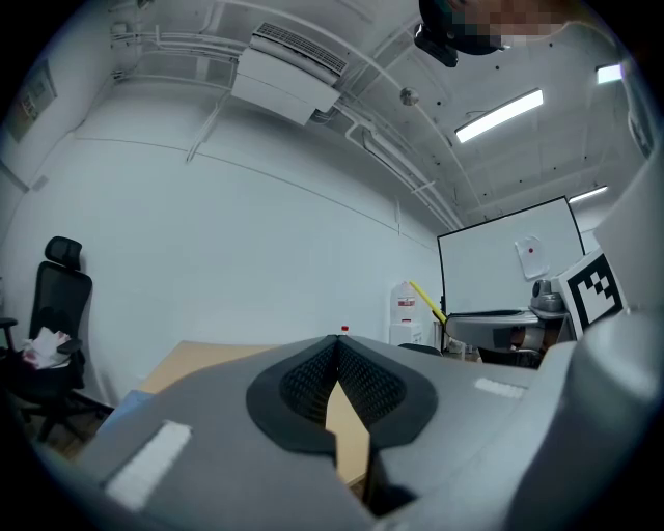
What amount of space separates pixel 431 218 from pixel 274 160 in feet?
10.964

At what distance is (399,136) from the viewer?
160.6 cm

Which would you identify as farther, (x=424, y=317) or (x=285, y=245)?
(x=424, y=317)

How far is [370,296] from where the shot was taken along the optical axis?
1.598m

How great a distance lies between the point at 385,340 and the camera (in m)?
1.622

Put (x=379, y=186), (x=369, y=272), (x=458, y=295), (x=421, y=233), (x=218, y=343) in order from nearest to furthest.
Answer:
(x=218, y=343)
(x=458, y=295)
(x=369, y=272)
(x=379, y=186)
(x=421, y=233)

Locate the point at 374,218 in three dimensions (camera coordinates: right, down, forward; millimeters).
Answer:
(494, -549, 1868)

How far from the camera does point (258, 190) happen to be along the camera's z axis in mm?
1103

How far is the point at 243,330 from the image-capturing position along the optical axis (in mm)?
888

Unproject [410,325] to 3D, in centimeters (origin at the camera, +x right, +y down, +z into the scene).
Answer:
(80.9, 66.9, 150.3)

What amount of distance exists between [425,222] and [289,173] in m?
2.777

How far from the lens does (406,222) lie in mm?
2343

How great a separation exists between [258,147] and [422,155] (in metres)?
2.756

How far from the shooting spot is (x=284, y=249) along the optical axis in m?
1.156

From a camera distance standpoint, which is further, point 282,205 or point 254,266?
point 282,205

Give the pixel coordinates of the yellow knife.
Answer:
(427, 300)

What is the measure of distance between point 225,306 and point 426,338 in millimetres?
2800

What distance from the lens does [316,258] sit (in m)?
1.304
